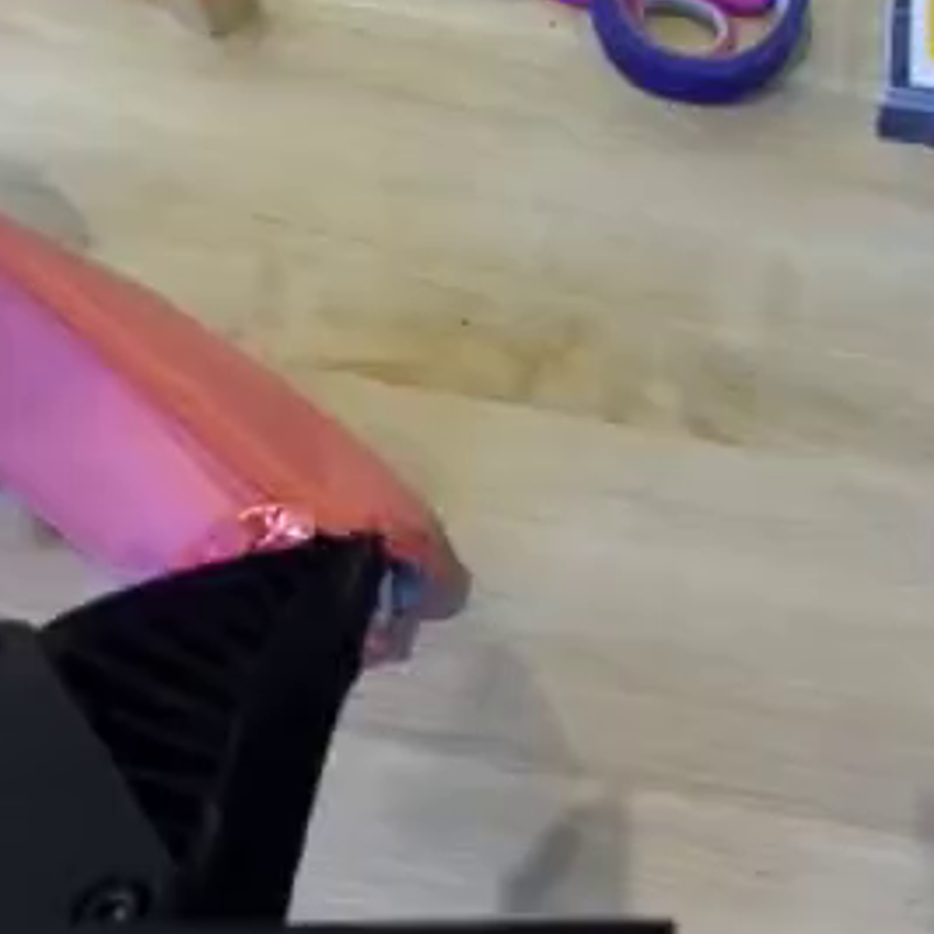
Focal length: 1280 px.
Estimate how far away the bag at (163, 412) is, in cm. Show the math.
Actual size ≈ 8.7 cm
Opposite edges: (77, 547), (216, 332)
Size in pixels = √((216 − 77)² + (547 − 332)²) = 256 px
Distance = focal length × actual size / size in pixels = 1280 × 8.7 / 256 = 43.5 cm
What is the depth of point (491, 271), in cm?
53.3
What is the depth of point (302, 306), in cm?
52.2
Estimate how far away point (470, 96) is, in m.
0.569
